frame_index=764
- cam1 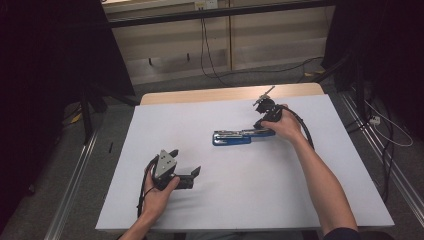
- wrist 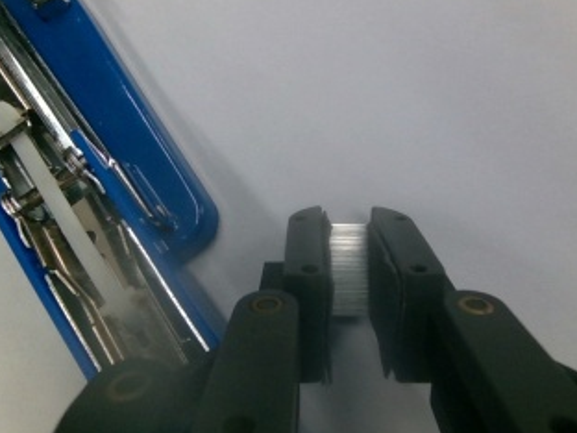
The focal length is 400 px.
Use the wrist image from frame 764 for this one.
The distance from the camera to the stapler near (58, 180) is 9.1 cm.
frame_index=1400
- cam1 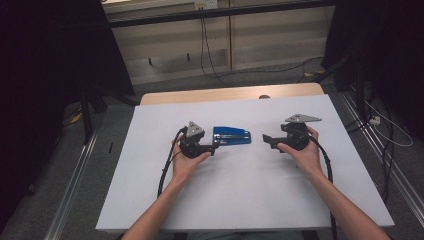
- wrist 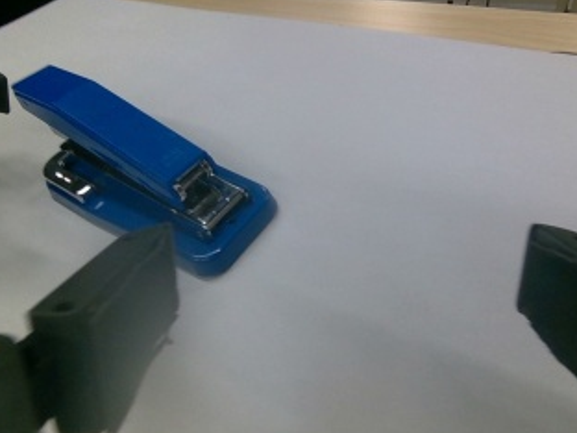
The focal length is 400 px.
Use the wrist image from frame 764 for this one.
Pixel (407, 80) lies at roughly 12.2 cm from the camera.
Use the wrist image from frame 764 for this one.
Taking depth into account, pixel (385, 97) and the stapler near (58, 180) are 9.1 cm apart.
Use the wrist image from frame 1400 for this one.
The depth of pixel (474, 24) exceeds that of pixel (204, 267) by 14.3 cm.
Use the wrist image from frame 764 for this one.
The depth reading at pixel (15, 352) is 11.7 cm.
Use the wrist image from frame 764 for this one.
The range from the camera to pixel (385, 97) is 12.1 cm.
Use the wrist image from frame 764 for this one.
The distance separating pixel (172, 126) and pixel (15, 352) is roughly 7.8 cm.
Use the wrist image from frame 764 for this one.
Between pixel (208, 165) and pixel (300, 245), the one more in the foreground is pixel (300, 245).
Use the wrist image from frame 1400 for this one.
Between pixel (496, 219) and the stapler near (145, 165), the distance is 14.3 cm.
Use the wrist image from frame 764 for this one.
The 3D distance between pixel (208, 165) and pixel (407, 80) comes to 6.6 cm.
